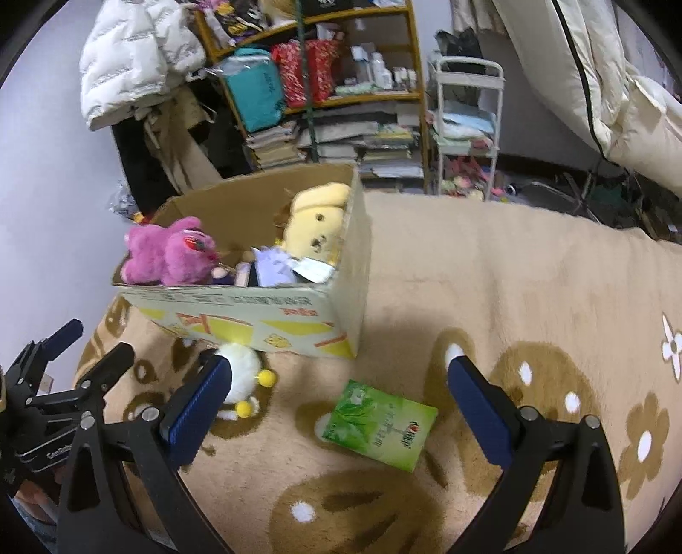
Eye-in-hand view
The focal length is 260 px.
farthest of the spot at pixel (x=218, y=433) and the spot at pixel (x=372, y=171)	The spot at pixel (x=372, y=171)
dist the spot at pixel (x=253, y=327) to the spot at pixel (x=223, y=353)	5.2 cm
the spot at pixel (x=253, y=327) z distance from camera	20.1 cm
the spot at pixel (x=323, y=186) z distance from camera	23.8 cm
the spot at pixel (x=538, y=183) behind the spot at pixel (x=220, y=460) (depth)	59.4 cm
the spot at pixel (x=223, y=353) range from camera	21.9 cm
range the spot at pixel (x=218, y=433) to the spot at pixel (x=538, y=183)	122.4 cm
